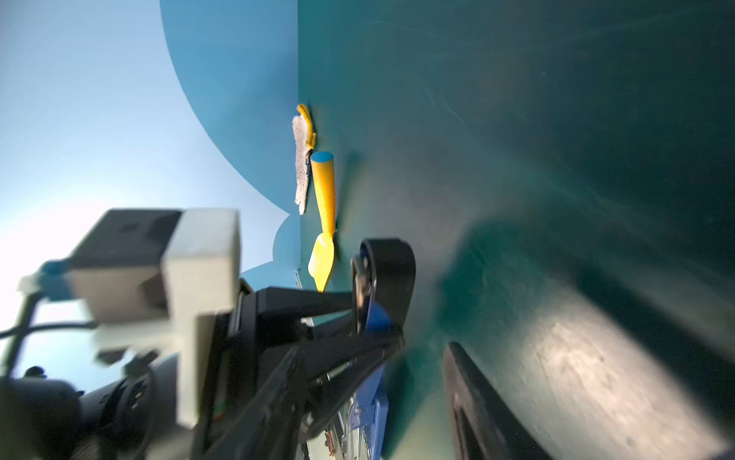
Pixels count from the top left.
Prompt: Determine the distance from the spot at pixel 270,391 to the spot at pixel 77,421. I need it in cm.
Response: About 11.0 cm apart.

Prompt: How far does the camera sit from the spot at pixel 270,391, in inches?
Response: Around 2.9 in.

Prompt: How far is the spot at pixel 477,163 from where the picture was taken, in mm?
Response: The spot at pixel 477,163 sits about 128 mm away.

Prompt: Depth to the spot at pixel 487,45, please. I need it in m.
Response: I'd estimate 0.116 m.

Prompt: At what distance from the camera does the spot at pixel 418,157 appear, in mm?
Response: 171 mm or so.

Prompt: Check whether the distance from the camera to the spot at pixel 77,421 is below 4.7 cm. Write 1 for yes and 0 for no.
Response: 0

